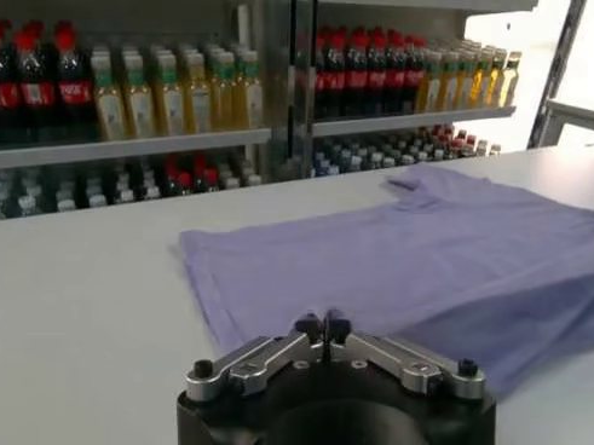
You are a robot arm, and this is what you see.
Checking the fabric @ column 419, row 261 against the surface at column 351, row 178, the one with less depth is the fabric @ column 419, row 261.
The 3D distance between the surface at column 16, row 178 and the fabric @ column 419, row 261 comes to 1.10 m.
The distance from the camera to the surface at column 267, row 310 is 0.37 m.
